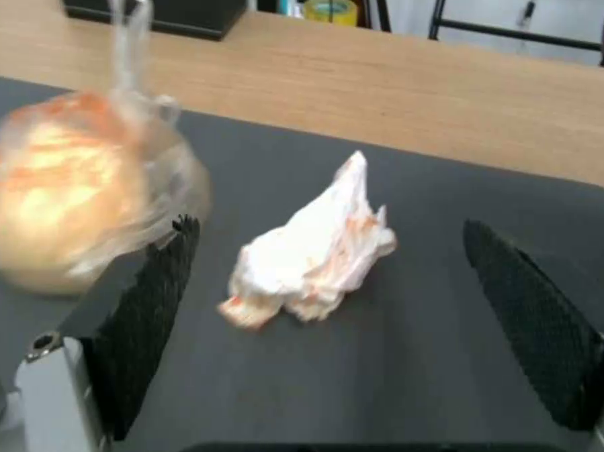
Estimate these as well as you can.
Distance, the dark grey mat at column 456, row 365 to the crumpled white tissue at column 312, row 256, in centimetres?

8.3

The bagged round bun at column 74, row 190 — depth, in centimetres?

14.6

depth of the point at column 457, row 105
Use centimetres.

33.7

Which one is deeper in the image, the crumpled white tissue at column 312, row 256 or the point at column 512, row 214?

point at column 512, row 214

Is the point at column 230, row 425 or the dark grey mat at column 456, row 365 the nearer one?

point at column 230, row 425

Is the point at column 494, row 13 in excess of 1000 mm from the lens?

Yes

